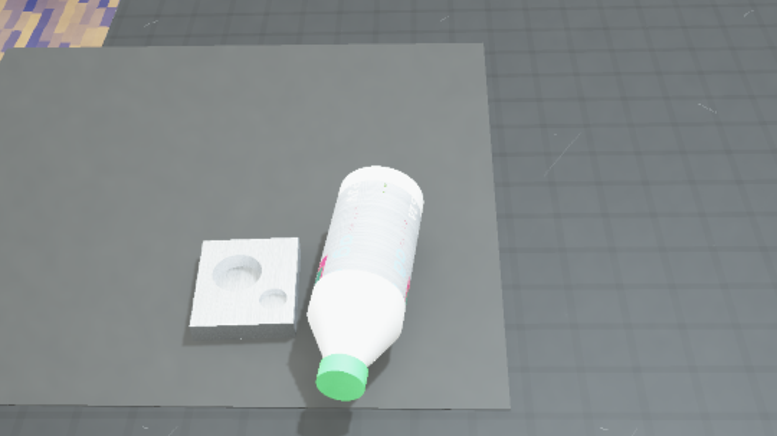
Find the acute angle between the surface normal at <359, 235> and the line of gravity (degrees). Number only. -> 7
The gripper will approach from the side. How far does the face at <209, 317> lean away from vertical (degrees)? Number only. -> 89
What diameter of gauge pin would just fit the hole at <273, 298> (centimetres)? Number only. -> 2
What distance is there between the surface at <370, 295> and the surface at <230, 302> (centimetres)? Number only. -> 11
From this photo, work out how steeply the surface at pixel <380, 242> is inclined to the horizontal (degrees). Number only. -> 22
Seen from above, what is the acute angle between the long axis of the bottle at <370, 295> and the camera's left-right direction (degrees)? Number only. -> 82
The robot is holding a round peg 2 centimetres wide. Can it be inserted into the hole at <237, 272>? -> Yes
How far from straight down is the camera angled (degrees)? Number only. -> 46
